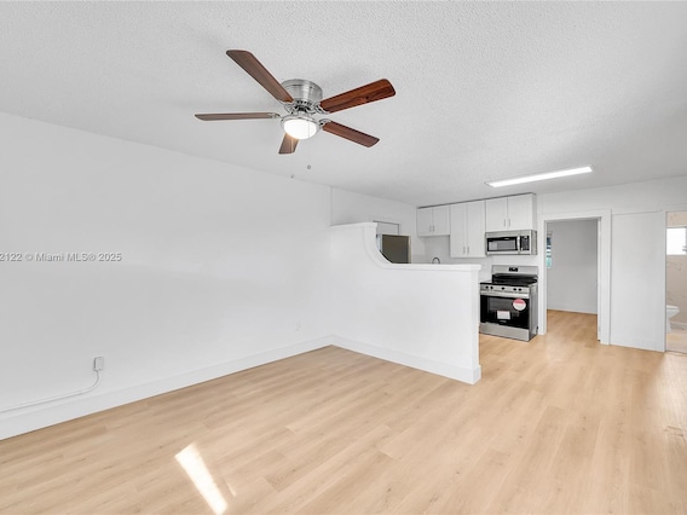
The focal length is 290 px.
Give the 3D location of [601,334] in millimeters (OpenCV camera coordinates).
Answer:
(3877, 1151, 4224)

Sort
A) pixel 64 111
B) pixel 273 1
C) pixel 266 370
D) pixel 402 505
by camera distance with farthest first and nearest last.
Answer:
pixel 266 370 → pixel 64 111 → pixel 402 505 → pixel 273 1

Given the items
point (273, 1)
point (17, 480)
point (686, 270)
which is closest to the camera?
point (273, 1)

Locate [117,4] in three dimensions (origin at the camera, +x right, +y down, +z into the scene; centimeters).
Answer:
(-95, -107, 127)

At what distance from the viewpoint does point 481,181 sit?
401 centimetres

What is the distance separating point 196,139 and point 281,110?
3.47 ft

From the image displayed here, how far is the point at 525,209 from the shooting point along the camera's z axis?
4685 millimetres

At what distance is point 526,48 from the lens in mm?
1436

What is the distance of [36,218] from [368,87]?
2762 millimetres

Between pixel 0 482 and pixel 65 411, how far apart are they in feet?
2.25

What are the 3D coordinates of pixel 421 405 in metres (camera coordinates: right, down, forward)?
(0.70, 1.33, 2.58)

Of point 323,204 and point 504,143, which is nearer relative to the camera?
point 504,143

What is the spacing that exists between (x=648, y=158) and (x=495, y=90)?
2601mm

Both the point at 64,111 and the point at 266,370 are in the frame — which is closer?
the point at 64,111

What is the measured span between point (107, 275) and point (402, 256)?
438 cm

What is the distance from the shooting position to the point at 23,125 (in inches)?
91.9

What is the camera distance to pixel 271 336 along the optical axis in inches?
148

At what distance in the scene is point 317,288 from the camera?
169 inches

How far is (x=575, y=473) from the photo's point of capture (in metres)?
1.72

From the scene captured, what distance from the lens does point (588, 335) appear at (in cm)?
460

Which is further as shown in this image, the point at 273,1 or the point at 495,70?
the point at 495,70

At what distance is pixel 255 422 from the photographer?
2380mm

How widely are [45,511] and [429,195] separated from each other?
5.13m
